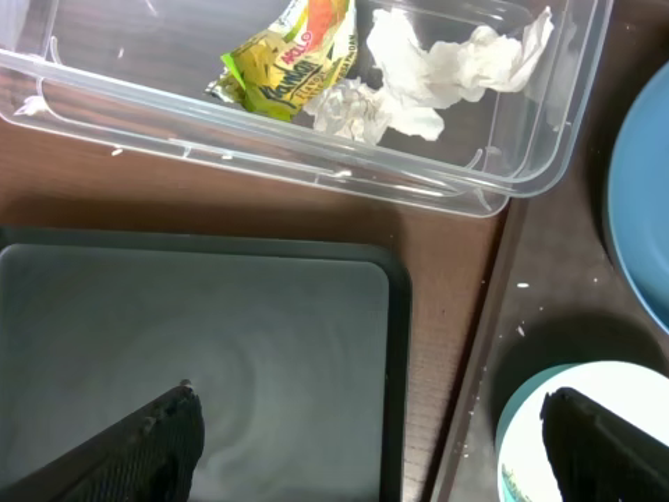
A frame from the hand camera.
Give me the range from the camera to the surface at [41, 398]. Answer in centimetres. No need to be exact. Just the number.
30

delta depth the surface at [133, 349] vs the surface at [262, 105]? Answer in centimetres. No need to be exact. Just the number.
6

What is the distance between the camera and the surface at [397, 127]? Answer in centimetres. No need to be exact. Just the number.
27

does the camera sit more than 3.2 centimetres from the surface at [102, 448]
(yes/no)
Yes

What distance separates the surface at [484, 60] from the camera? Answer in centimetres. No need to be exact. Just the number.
25

